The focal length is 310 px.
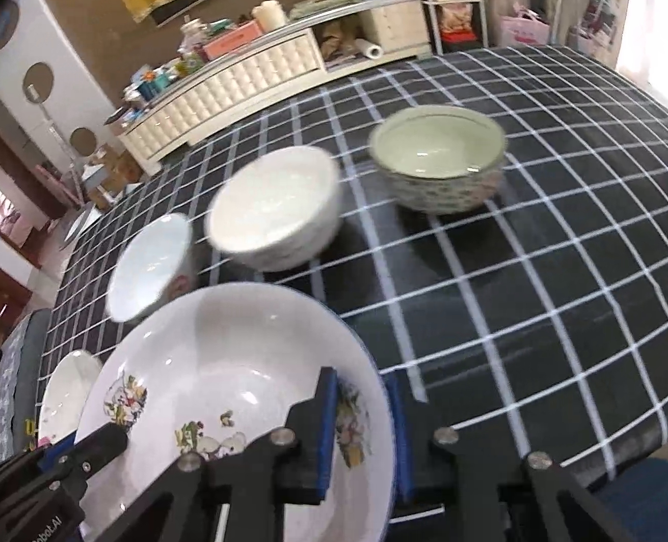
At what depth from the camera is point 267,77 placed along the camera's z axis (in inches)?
52.50

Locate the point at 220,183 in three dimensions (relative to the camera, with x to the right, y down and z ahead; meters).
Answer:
(-0.149, -0.115, 0.378)

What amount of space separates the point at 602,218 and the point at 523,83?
0.26m

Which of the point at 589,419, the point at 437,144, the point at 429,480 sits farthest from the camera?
the point at 437,144

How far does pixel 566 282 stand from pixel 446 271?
3.53 inches

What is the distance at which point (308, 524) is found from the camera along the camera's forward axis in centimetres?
9.8

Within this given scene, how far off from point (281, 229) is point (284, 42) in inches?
56.28

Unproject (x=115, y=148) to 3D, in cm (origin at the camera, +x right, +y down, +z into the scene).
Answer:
(-143.7, -82.4, 154.9)

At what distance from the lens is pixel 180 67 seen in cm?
116.5

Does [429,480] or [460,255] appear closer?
[429,480]

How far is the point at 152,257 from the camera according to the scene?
0.935ft

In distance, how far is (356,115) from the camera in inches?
14.33

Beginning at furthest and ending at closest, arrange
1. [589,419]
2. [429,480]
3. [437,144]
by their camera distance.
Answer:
[437,144], [589,419], [429,480]

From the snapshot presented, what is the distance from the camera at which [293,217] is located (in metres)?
0.28

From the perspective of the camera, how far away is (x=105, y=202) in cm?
143.8

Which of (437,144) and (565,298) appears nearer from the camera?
(565,298)

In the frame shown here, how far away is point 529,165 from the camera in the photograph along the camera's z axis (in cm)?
23.7

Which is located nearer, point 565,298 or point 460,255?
point 565,298

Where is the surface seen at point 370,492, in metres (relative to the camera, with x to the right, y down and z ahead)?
(0.011, 0.074, 0.085)

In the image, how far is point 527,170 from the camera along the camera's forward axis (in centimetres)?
23.5

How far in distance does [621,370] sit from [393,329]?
16.2 cm

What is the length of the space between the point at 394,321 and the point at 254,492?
15.9 cm

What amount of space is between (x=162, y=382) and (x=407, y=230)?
0.675ft
